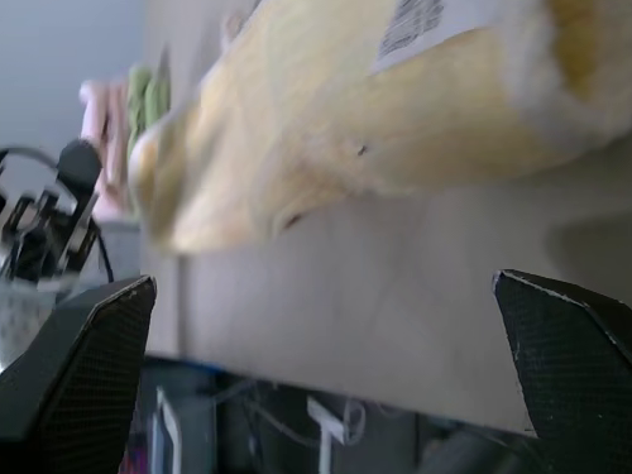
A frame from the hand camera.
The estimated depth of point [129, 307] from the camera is 8.3cm.
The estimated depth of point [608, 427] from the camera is 7.0cm.
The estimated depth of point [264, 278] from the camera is 26.0cm.
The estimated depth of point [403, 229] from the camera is 14.9cm.
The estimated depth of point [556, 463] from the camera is 8.1cm.
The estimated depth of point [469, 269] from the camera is 12.6cm.
